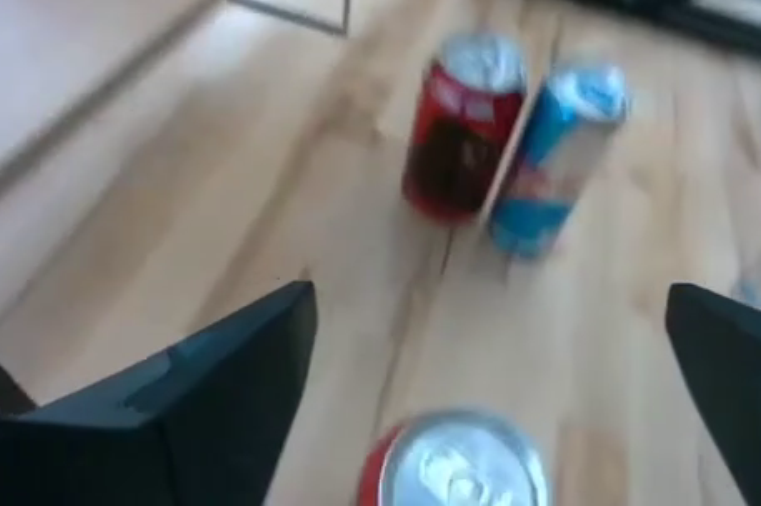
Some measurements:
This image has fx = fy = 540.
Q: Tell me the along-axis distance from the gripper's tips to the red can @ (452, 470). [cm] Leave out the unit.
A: 3.4
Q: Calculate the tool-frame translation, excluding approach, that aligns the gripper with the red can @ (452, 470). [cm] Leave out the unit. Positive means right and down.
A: [-0.8, 7.8]
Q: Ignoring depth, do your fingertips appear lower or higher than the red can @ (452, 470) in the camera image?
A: higher
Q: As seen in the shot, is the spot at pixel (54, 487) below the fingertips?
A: yes
